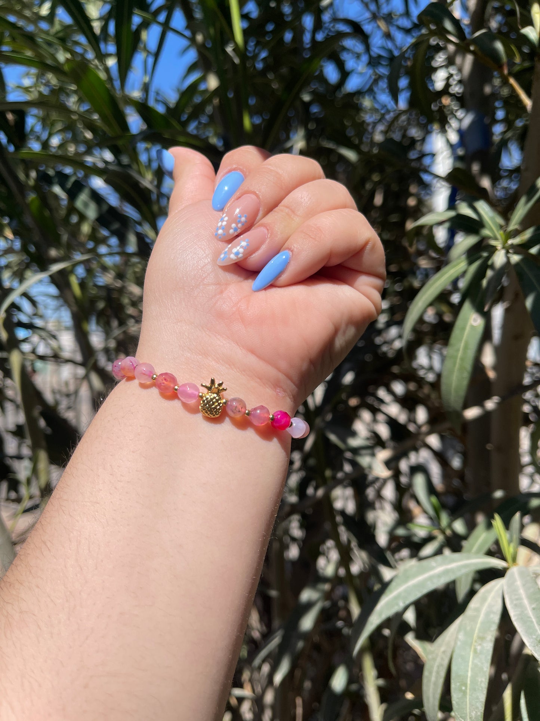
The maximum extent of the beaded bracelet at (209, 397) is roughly 6.8 cm.
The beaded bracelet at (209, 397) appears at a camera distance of 19.3 cm.
